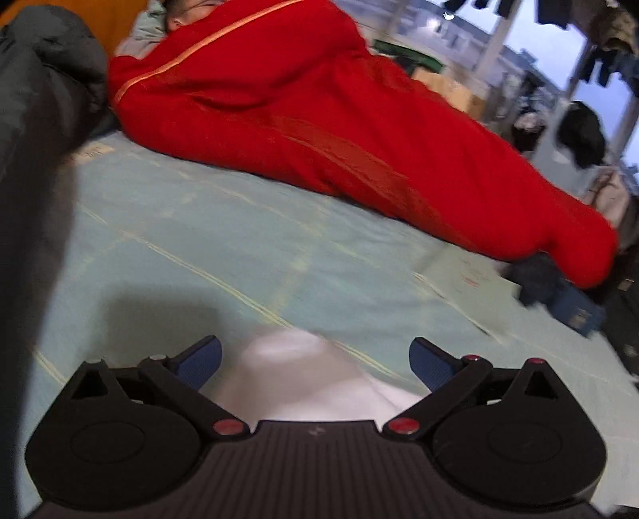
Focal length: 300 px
distance from the spot at (475, 120) to the spot at (80, 397) (centimetres): 82.4
distance from the spot at (323, 271) to the spot at (332, 102) (centimetres): 32.8
distance from the spot at (338, 202) to the spot at (401, 372) (centimetres): 27.9
closer to viewer the spot at (206, 202) vs the spot at (401, 372): spot at (401, 372)
the spot at (338, 202) depth value (centimetres): 44.7
estimated depth of the spot at (475, 120) (centimetres): 60.1
